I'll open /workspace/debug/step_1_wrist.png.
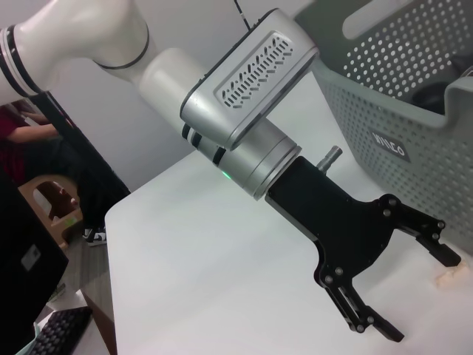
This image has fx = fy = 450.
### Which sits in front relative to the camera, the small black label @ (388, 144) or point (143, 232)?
The small black label @ (388, 144)

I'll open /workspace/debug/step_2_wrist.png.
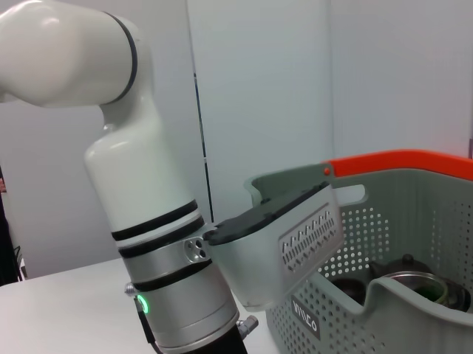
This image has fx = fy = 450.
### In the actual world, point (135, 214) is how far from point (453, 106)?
0.485 m

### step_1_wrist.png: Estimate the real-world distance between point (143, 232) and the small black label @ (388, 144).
0.445 m

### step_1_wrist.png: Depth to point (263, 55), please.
0.299 m

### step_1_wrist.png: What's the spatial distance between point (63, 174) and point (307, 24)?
2.183 m

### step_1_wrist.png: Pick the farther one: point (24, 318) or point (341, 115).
Point (24, 318)

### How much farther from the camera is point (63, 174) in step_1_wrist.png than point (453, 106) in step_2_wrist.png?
1.814 m

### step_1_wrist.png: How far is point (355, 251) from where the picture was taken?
0.330 m

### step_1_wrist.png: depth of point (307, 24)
0.487 m

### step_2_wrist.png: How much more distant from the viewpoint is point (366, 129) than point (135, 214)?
0.524 m

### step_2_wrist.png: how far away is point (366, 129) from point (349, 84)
0.095 m

